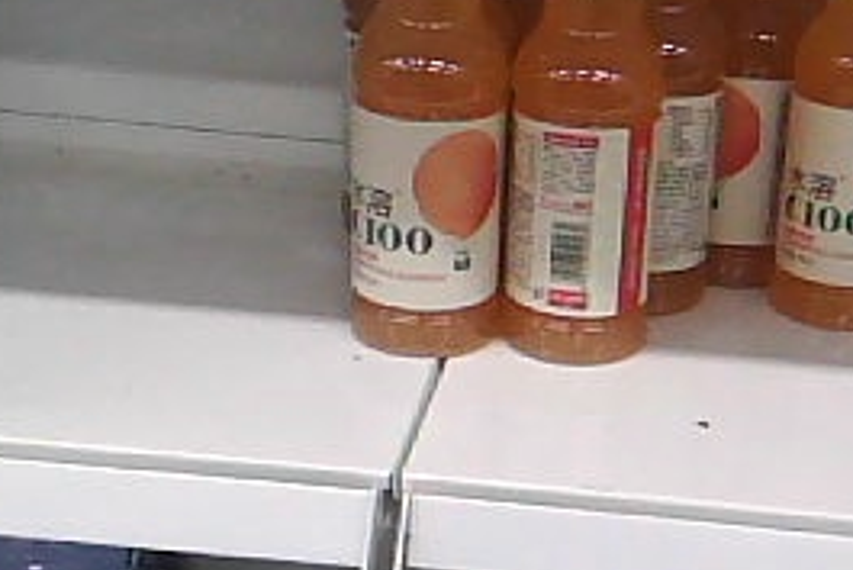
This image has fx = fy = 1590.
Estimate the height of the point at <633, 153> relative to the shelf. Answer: It's 9.5 centimetres up.
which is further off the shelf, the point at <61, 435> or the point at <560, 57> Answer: The point at <560, 57> is higher.
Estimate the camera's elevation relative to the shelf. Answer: The camera is at 30.0 centimetres.
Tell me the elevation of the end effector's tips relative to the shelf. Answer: I'd estimate 22.0 centimetres.
